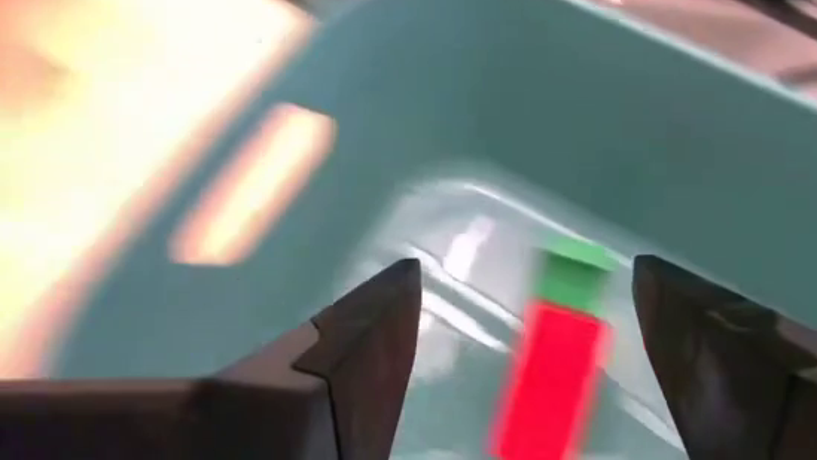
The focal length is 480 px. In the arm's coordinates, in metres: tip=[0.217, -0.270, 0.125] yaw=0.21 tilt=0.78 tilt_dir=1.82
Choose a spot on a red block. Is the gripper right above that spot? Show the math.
Red block: at (551, 362)
Where the gripper would land: (511, 346)
Gap right in the image ≈ 0.013 m
Gap up in the image ≈ -0.012 m
Image right, in the arm's axes = (cos(yaw), sin(yaw)) = (cos(0.21), sin(0.21)) = (0.978, 0.208)
Image up, in the arm's axes = (-sin(yaw), cos(yaw)) = (-0.208, 0.978)
Move = gap right × image right + gap up × image up = 0.013 × (0.978, 0.208) + (-0.012) × (-0.208, 0.978) = (0.015, -0.009) m
Goal = tip + move = (0.217, -0.270) + (0.015, -0.009) = (0.232, -0.279) m
Distance to move = √(0.015² + (-0.009)²) = 0.017 m
Lined up (within 0.02 m)? 0.017 < 0.02, so yes
